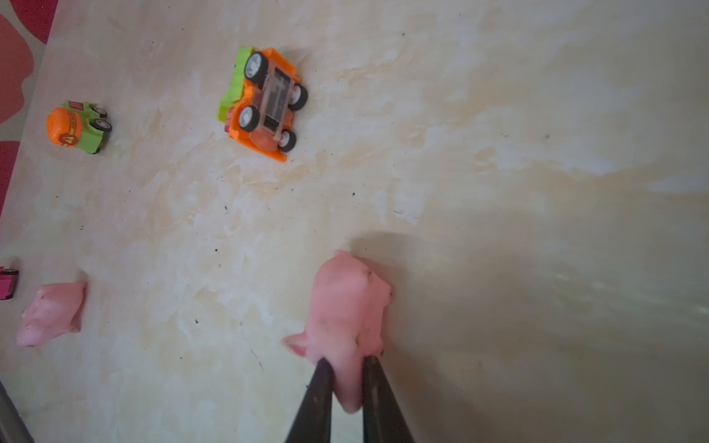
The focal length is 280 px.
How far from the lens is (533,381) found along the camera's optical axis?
89 mm

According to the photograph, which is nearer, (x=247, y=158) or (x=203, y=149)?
(x=247, y=158)

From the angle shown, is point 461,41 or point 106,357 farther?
point 106,357

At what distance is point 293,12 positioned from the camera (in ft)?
0.519

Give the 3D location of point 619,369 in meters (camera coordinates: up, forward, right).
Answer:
(-0.038, 0.080, 0.073)

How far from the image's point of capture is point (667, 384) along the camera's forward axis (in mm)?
76

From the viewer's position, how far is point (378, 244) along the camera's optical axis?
4.61 inches

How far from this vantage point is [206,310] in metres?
0.161

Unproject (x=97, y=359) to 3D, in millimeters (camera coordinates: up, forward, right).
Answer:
(-99, 210, -197)

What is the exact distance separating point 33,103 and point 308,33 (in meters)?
0.501

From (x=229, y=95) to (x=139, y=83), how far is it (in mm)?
175

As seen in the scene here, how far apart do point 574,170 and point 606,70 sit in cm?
3.1

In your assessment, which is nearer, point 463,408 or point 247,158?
point 463,408

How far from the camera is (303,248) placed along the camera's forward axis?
0.134 metres

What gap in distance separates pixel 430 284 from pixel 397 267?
0.014 m

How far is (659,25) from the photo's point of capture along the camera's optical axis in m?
0.084

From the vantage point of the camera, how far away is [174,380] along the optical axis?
6.54 inches

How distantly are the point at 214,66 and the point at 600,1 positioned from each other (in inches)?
8.14

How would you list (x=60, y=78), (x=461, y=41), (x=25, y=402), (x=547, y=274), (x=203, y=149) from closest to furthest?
1. (x=547, y=274)
2. (x=461, y=41)
3. (x=203, y=149)
4. (x=25, y=402)
5. (x=60, y=78)

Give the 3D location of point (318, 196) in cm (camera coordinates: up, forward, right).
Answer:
(1.2, 13.4, -1.8)

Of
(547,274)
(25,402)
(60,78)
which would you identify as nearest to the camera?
(547,274)

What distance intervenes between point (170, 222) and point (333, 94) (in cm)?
14.3

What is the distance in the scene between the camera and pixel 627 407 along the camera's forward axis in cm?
7.9
